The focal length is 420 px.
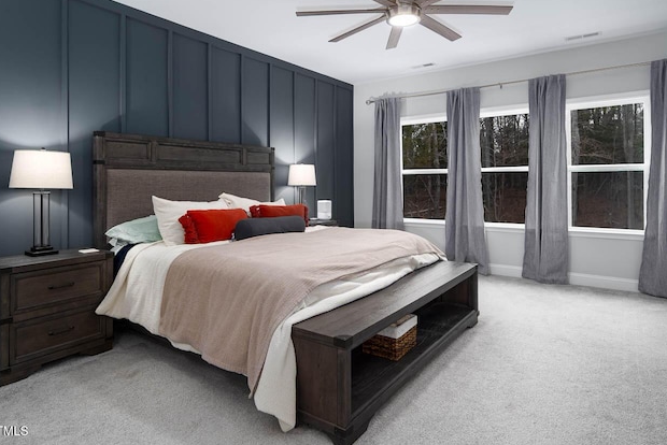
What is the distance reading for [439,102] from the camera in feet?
18.3

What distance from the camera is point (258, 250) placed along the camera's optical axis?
274 centimetres

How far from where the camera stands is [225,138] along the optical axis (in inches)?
177

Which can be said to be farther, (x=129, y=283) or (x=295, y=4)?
(x=295, y=4)

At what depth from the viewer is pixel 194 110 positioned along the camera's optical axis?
4185mm

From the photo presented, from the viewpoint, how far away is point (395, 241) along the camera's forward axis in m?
3.24

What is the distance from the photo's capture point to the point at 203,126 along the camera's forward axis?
14.0 feet

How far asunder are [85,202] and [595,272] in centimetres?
508

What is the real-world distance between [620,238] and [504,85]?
7.11ft

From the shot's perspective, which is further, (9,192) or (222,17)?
(222,17)

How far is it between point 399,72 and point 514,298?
10.9 ft

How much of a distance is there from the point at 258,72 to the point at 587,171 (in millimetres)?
3909

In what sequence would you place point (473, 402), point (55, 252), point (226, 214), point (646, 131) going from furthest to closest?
point (646, 131) > point (226, 214) > point (55, 252) > point (473, 402)

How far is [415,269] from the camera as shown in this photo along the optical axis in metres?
3.21

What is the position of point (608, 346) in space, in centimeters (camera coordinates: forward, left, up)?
(291, -192, -87)

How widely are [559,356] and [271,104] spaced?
3.91m

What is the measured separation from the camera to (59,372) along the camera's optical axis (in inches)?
102

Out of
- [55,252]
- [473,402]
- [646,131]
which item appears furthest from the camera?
[646,131]

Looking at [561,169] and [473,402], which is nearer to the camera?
[473,402]

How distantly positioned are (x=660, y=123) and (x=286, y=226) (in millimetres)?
3770

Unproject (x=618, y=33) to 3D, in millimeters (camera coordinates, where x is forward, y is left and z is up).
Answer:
(4218, -2876, 1908)

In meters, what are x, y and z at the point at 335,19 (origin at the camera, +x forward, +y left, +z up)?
(3.89, -0.02, 1.88)

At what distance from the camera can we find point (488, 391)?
2.29m
